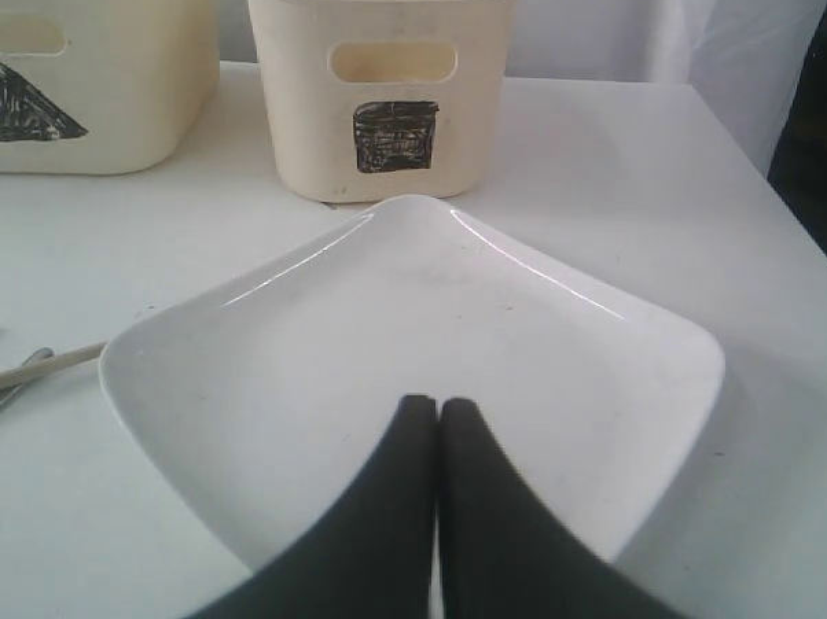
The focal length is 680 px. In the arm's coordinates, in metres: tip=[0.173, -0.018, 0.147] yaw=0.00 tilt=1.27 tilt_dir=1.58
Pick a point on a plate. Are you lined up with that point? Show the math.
Plate: at (412, 331)
Where the gripper would land if lowered vertically: below the image
Gap right in the image ≈ -0.011 m
Gap up in the image ≈ 0.208 m
Image right, in the arm's axes = (cos(yaw), sin(yaw)) = (cos(0.00), sin(0.00)) = (1.000, 0.000)
Image up, in the arm's axes = (-sin(yaw), cos(yaw)) = (0.000, 1.000)
Move = gap right × image right + gap up × image up = -0.011 × (1.000, 0.000) + 0.208 × (0.000, 1.000) = (-0.011, 0.208) m
Target = tip + move = (0.173, -0.018) + (-0.011, 0.208) = (0.162, 0.190) m
Distance to move = √((-0.011)² + 0.208²) = 0.208 m
Lined up (within 0.02 m)? 0.208 ≥ 0.02, so no
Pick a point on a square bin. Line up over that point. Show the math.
Square bin: at (378, 69)
Where the gripper would land if lowered vertically: below the image
Gap right in the image ≈ -0.043 m
Gap up in the image ≈ 0.420 m
Image right, in the arm's axes = (cos(yaw), sin(yaw)) = (cos(0.00), sin(0.00)) = (1.000, 0.000)
Image up, in the arm's axes = (-sin(yaw), cos(yaw)) = (0.000, 1.000)
Move = gap right × image right + gap up × image up = -0.043 × (1.000, 0.000) + 0.420 × (0.000, 1.000) = (-0.043, 0.420) m
Target = tip + move = (0.173, -0.018) + (-0.043, 0.420) = (0.130, 0.402) m
Distance to move = √((-0.043)² + 0.420²) = 0.422 m
Lined up already (within 0.02 m)? 0.422 ≥ 0.02, so no
